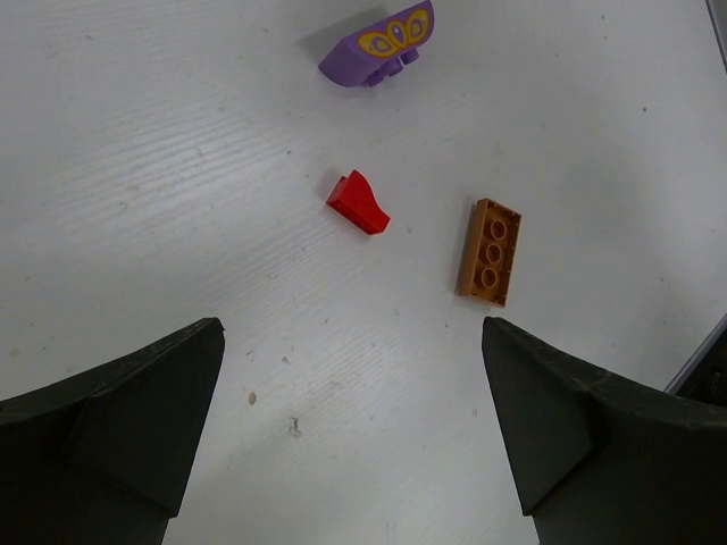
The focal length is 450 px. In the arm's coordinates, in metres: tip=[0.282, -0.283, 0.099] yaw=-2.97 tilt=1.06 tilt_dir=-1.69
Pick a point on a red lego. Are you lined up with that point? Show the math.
Red lego: pixel (352, 199)
Where the gripper would land if it went straight down: (277, 326)
Error right in the picture ≈ 0.034 m
Error up in the picture ≈ 0.065 m
Picture right, in the arm's axes = (cos(yaw), sin(yaw)) = (cos(-2.97), sin(-2.97)) = (-0.985, -0.171)
Picture up, in the arm's axes = (-sin(yaw), cos(yaw)) = (0.171, -0.985)
Move = error right × picture right + error up × picture up = 0.034 × (-0.985, -0.171) + 0.065 × (0.171, -0.985) = (-0.022, -0.070) m
Target = tip + move = (0.282, -0.283) + (-0.022, -0.070) = (0.260, -0.353) m
Distance to move = √((-0.022)² + (-0.070)²) = 0.073 m
Lined up (within 0.02 m)? 0.073 ≥ 0.02, so no
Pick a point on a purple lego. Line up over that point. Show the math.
Purple lego: pixel (372, 53)
Where the gripper would land if it went straight down: (277, 326)
Error right in the picture ≈ 0.036 m
Error up in the picture ≈ 0.136 m
Picture right, in the arm's axes = (cos(yaw), sin(yaw)) = (cos(-2.97), sin(-2.97)) = (-0.985, -0.171)
Picture up, in the arm's axes = (-sin(yaw), cos(yaw)) = (0.171, -0.985)
Move = error right × picture right + error up × picture up = 0.036 × (-0.985, -0.171) + 0.136 × (0.171, -0.985) = (-0.012, -0.140) m
Target = tip + move = (0.282, -0.283) + (-0.012, -0.140) = (0.270, -0.423) m
Distance to move = √((-0.012)² + (-0.140)²) = 0.141 m
Lined up already (within 0.02 m)? 0.141 ≥ 0.02, so no
